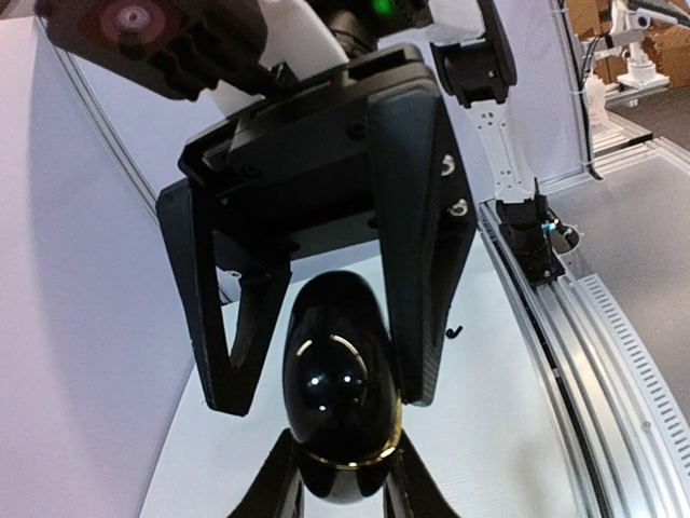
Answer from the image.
Prompt: Need depth of pixel x=435, y=410 from the camera. (Unit: cm)
Response: The camera depth at pixel x=435, y=410 is 47.7 cm.

Prompt: Need depth of pixel x=35, y=231 from the camera. (Unit: cm)
Response: The camera depth at pixel x=35, y=231 is 51.1 cm.

Prompt: Need depth of pixel x=42, y=256 from the camera. (Unit: cm)
Response: The camera depth at pixel x=42, y=256 is 51.7 cm.

Prompt: Need depth of pixel x=508, y=473 from the camera. (Unit: cm)
Response: The camera depth at pixel x=508, y=473 is 35.8 cm.

Prompt: Need depth of pixel x=583, y=351 from the camera. (Unit: cm)
Response: The camera depth at pixel x=583, y=351 is 43.3 cm.

